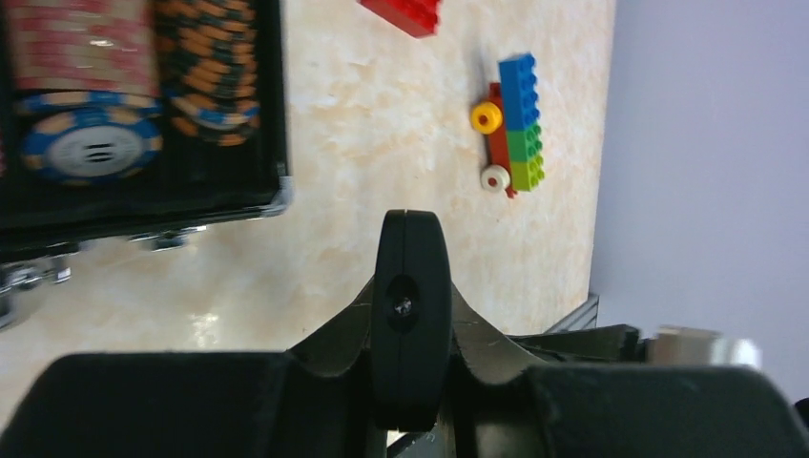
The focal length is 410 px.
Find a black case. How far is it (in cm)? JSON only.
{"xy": [206, 185], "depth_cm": 17.7}
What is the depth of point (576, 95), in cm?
63.5
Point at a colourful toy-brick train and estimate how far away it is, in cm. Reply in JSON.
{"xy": [507, 114], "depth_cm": 38.7}
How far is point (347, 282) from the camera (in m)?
0.29
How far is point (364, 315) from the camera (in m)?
0.10
